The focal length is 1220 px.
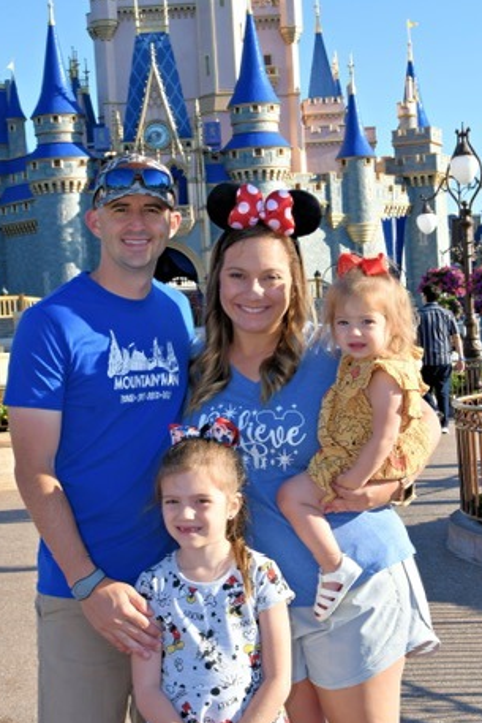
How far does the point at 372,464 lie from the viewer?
8.54 ft

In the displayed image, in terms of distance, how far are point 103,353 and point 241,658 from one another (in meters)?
0.71

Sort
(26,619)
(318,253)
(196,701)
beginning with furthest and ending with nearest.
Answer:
(318,253), (26,619), (196,701)

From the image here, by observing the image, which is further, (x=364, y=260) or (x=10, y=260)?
(x=10, y=260)

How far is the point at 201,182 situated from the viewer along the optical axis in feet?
156

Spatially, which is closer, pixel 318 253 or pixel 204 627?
pixel 204 627

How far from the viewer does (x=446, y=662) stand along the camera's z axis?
4.64m

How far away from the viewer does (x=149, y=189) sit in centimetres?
279

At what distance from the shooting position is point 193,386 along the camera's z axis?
9.14 ft

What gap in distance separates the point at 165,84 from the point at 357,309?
4893 cm

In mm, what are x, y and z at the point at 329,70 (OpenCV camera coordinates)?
(4349, -14275, 59642)

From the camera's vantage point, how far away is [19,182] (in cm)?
4867

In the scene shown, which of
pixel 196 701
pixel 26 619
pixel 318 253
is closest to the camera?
pixel 196 701

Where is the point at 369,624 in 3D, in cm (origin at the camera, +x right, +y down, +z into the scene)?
(27, 56, 261)

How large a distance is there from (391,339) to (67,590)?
90 cm

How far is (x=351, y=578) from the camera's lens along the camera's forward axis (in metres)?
2.58

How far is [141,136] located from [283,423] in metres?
46.9

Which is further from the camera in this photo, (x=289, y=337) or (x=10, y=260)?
(x=10, y=260)

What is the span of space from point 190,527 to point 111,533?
0.85 ft

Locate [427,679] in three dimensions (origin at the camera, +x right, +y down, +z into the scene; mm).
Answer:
(672, 1144, 4455)

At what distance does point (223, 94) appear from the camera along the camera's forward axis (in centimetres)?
5014

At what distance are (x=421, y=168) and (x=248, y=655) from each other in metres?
53.8

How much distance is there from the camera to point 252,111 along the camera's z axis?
46.5 meters
